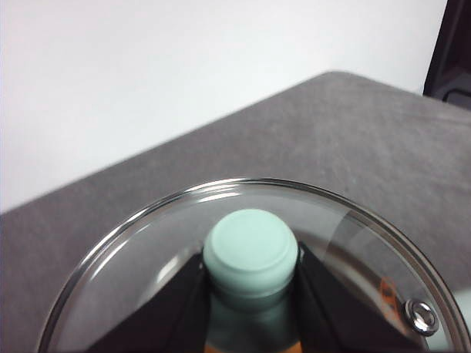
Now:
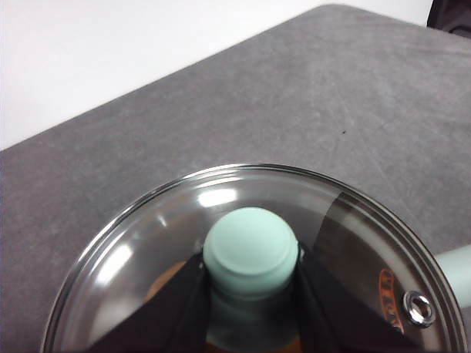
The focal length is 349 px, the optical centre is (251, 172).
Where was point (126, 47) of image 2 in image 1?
[156, 107]
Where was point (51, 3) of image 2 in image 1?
[98, 72]
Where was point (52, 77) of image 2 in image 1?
[92, 132]
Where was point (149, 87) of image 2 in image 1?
[172, 141]
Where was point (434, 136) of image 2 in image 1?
[427, 197]
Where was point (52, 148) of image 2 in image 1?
[86, 194]
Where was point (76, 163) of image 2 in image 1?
[107, 208]
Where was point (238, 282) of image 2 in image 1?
moved
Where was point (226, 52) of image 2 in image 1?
[241, 111]
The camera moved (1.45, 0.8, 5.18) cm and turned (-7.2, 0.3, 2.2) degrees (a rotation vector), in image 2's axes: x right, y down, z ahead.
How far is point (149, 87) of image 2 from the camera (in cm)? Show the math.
In image 1: (172, 141)
Lens distortion: small
Corrected for the turn = (172, 141) rotated by (7.2, -0.3, -2.2) degrees = (167, 99)
Shift in x = 167 - 149 = 18 px
Pixels from centre = 167 - 251 = -84 px
Depth = (focal length * move right - pixels from centre * move ahead) / shift = (349 * 1.45 - (-84) * 5.18) / 18 = (506.05 - (-435.12)) / 18 = 941.17 / 18 = 52.3 cm
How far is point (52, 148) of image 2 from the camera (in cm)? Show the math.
In image 1: (86, 194)
Lens distortion: small
Corrected for the turn = (86, 194) rotated by (7.2, -0.3, -2.2) degrees = (84, 156)
Shift in x = 84 - 52 = 32 px
Pixels from centre = 84 - 251 = -167 px
Depth = (focal length * move right - pixels from centre * move ahead) / shift = (349 * 1.45 - (-167) * 5.18) / 32 = (506.05 - (-865.06)) / 32 = 1371.11 / 32 = 42.8 cm
